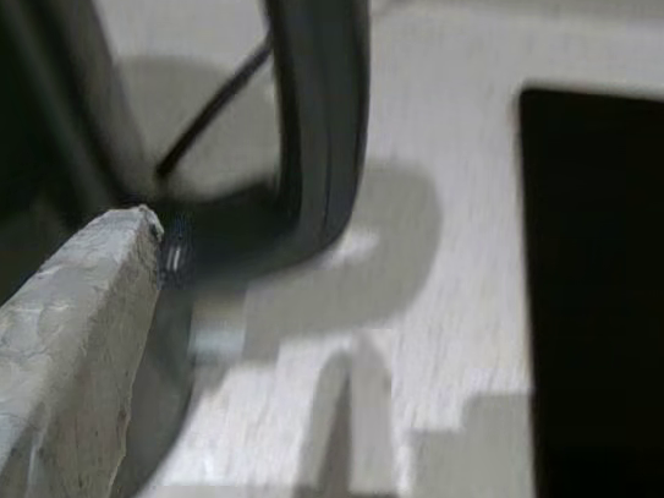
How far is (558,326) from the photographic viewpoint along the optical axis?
12.19 inches

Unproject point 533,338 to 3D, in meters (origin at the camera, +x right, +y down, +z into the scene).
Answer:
(0.079, 0.035, 0.306)

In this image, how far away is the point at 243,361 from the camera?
0.302 metres

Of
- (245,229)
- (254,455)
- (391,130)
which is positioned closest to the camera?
(245,229)

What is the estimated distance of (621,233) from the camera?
334mm

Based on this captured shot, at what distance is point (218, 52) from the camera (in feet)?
1.291

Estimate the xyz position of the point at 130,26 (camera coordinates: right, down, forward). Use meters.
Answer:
(-0.097, -0.107, 0.398)

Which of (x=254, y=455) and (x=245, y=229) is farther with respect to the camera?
(x=254, y=455)

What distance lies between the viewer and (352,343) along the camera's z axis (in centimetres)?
30.8

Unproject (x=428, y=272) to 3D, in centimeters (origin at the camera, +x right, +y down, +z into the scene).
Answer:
(4.0, 1.0, 32.5)

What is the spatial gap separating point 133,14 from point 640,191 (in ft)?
0.840

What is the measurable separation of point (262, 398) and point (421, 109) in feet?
0.513

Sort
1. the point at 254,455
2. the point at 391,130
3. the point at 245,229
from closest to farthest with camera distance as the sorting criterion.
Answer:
the point at 245,229 → the point at 254,455 → the point at 391,130

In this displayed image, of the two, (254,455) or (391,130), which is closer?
(254,455)

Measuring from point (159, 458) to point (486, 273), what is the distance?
145 millimetres

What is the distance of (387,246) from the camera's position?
0.331 metres

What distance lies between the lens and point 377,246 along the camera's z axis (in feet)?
1.086

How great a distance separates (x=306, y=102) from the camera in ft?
0.528

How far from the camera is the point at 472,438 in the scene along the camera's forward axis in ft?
0.945

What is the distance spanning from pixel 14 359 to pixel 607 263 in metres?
0.280

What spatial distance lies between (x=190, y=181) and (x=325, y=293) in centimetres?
8.0

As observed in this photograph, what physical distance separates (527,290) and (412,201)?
0.063 meters
